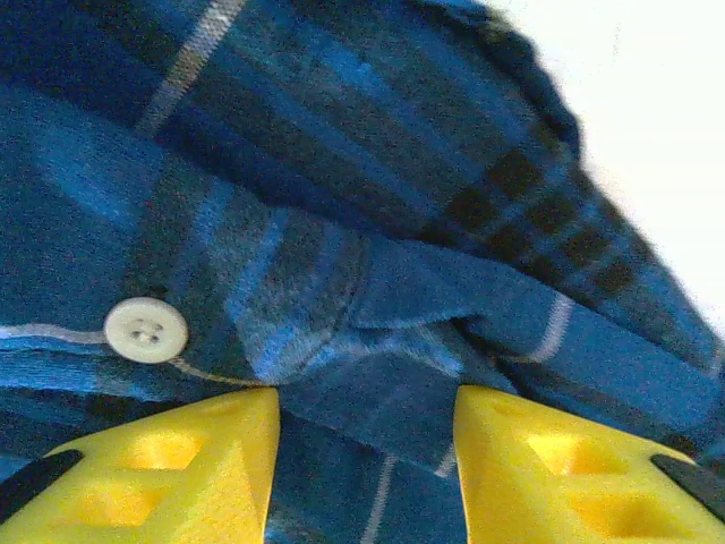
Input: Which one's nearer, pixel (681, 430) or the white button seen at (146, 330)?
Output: The white button seen at (146, 330) is in front.
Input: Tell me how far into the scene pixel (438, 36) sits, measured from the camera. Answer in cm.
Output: I'd say 7 cm.
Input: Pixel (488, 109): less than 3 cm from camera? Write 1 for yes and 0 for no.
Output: 0
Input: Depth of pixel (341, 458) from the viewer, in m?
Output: Roughly 0.10 m.
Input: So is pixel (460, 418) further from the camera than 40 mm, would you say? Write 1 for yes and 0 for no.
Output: 1
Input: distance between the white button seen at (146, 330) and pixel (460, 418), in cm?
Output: ~6 cm
